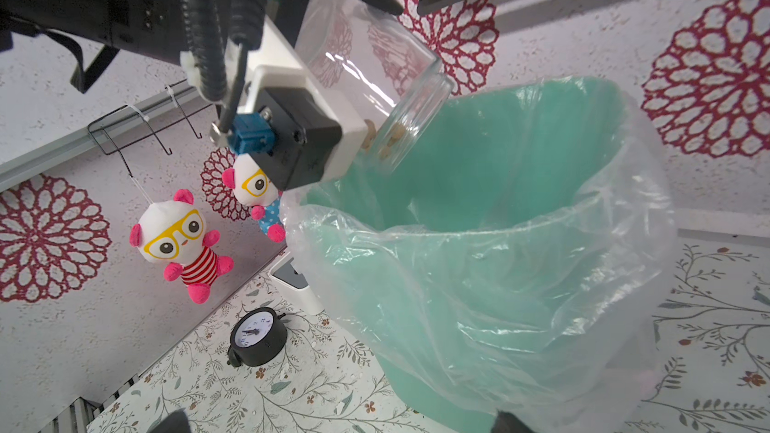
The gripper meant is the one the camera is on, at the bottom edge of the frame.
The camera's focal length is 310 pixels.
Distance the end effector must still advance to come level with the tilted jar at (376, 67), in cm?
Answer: 15.3
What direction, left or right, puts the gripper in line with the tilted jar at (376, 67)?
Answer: right
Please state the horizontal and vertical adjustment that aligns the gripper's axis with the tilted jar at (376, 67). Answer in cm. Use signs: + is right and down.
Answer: (1.9, -10.0)
